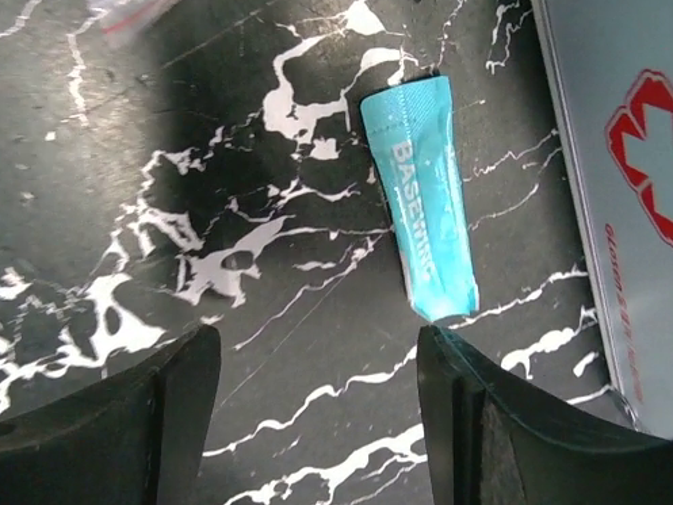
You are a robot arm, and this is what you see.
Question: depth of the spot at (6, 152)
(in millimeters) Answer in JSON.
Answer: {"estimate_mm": 136}

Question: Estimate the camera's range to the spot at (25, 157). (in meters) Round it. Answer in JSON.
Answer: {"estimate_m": 0.14}

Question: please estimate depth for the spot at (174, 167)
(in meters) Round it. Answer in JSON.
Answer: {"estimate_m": 0.14}

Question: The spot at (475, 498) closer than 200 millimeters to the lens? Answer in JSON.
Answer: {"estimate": true}

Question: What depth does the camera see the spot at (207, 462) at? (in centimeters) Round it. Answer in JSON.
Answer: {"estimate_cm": 19}

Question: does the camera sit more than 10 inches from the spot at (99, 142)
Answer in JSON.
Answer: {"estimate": false}

